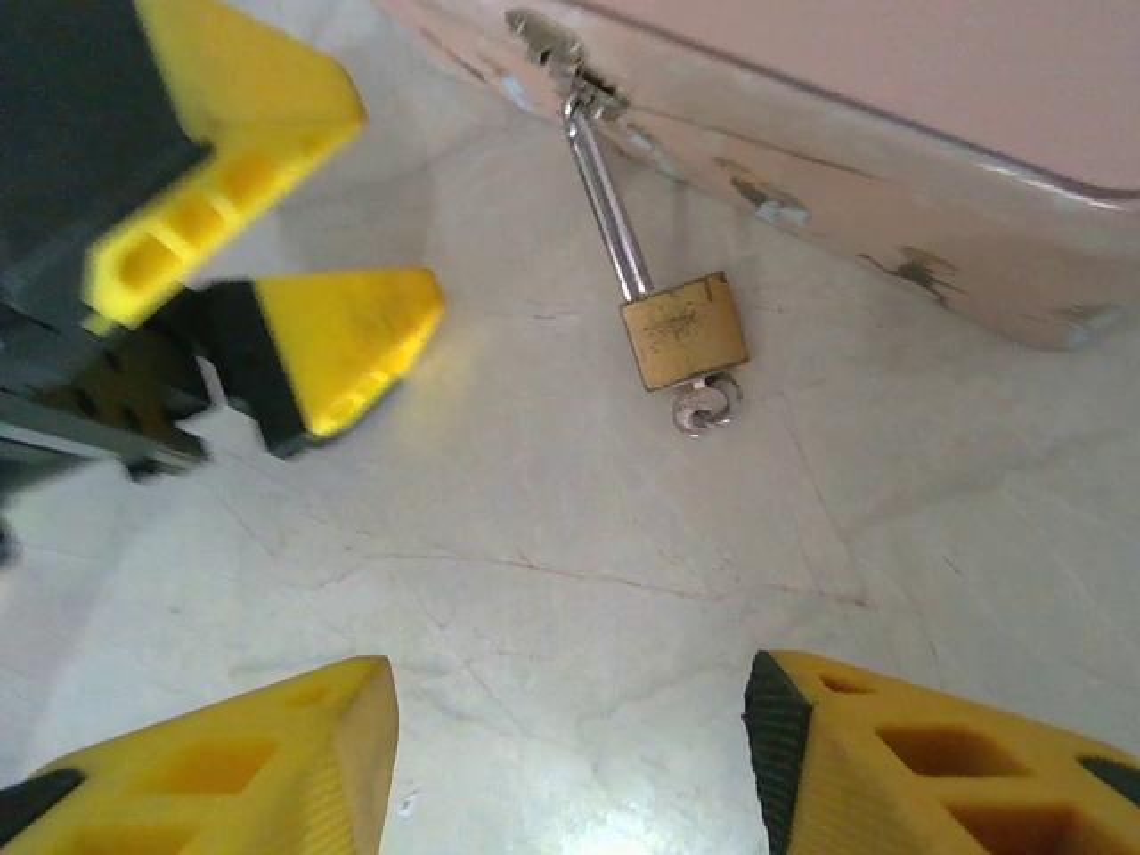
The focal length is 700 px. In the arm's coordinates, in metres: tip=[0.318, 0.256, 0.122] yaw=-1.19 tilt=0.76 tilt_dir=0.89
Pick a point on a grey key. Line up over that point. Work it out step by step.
Grey key: at (708, 407)
Spot straight below the gripper: (742, 625)
Gap right in the picture ≈ -0.005 m
Gap up in the picture ≈ 0.060 m
Picture right, in the arm's axes = (cos(yaw), sin(yaw)) = (cos(-1.19), sin(-1.19)) = (0.372, -0.928)
Picture up, in the arm's axes = (-sin(yaw), cos(yaw)) = (0.928, 0.372)
Move = gap right · picture right + gap up · picture up = -0.005 · (0.372, -0.928) + 0.060 · (0.928, 0.372) = (0.054, 0.027) m
Goal = tip + move = (0.318, 0.256) + (0.054, 0.027) = (0.372, 0.283) m
Length of the move = √(0.054² + 0.027²) = 0.060 m
Lined up to begin with (within 0.02 m)? 0.060 ≥ 0.02, so no
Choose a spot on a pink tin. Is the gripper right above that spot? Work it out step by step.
Pink tin: at (854, 107)
Spot straight below the gripper: (742, 625)
Gap right in the picture ≈ 0.041 m
Gap up in the picture ≈ 0.086 m
Picture right, in the arm's axes = (cos(yaw), sin(yaw)) = (cos(-1.19), sin(-1.19)) = (0.372, -0.928)
Picture up, in the arm's axes = (-sin(yaw), cos(yaw)) = (0.928, 0.372)
Move = gap right · picture right + gap up · picture up = 0.041 · (0.372, -0.928) + 0.086 · (0.928, 0.372) = (0.095, -0.006) m
Goal = tip + move = (0.318, 0.256) + (0.095, -0.006) = (0.413, 0.250) m
Length of the move = √(0.095² + (-0.006)²) = 0.095 m
Lined up (within 0.02 m)? 0.095 ≥ 0.02, so no
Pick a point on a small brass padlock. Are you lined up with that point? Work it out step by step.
Small brass padlock: at (683, 332)
Spot straight below the gripper: (742, 625)
Gap right in the picture ≈ -0.008 m
Gap up in the picture ≈ 0.077 m
Picture right, in the arm's axes = (cos(yaw), sin(yaw)) = (cos(-1.19), sin(-1.19)) = (0.372, -0.928)
Picture up, in the arm's axes = (-sin(yaw), cos(yaw)) = (0.928, 0.372)
Move = gap right · picture right + gap up · picture up = -0.008 · (0.372, -0.928) + 0.077 · (0.928, 0.372) = (0.068, 0.036) m
Goal = tip + move = (0.318, 0.256) + (0.068, 0.036) = (0.386, 0.292) m
Length of the move = √(0.068² + 0.036²) = 0.077 m
Lined up (within 0.02 m)? 0.077 ≥ 0.02, so no
